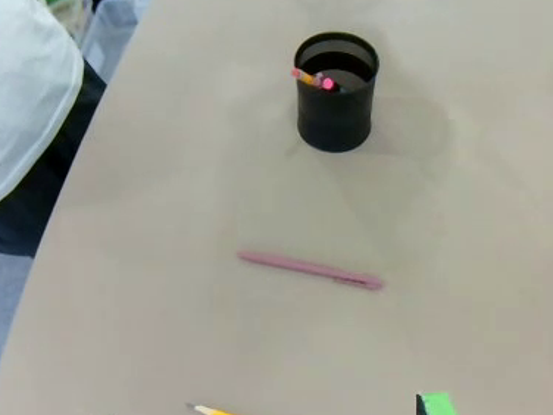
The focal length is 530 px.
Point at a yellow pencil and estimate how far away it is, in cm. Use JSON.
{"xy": [212, 414], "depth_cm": 46.8}
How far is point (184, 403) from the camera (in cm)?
47.8
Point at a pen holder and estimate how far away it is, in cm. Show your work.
Location: (334, 121)
Edge pixels: (297, 92), (372, 92)
Apparent size = 372 - 297 = 75 px
True size ≈ 7.2 cm
Depth = focal length × true size / apparent size = 530 × 7.2 / 75 = 50.9 cm
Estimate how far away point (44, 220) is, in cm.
85.1
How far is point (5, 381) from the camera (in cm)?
50.0
